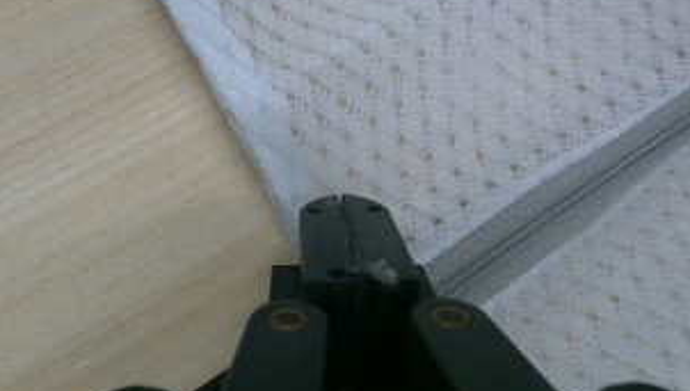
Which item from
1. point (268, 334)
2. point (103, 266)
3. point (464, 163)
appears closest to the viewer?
point (268, 334)

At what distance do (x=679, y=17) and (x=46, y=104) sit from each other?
0.167 metres

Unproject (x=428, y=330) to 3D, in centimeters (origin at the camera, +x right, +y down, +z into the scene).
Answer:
(1.1, 1.8, 6.7)

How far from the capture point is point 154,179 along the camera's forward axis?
10.8cm

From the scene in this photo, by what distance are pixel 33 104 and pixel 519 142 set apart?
0.116 metres

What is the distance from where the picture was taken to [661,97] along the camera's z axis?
143 millimetres

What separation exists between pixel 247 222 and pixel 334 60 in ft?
0.147

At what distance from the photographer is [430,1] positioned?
13.0cm

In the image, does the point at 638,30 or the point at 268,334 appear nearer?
the point at 268,334

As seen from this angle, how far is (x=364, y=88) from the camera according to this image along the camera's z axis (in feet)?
0.402

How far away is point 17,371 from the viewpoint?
0.098 metres

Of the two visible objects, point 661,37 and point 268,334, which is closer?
point 268,334

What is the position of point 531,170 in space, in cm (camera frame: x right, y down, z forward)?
(4.7, -0.6, 13.0)

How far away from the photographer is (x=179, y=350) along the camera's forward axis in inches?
4.17

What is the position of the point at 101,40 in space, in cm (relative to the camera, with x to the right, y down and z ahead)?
(-5.5, -3.5, 10.8)

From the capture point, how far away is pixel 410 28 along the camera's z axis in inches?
5.01

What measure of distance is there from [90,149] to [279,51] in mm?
49

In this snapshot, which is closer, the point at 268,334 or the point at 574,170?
the point at 268,334

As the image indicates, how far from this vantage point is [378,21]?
12.5cm

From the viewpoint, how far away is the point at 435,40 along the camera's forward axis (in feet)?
0.422

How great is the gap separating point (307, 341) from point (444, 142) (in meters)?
0.076

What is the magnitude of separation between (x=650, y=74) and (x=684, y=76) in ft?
0.035

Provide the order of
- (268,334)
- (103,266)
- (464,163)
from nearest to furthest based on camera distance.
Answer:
(268,334) < (103,266) < (464,163)
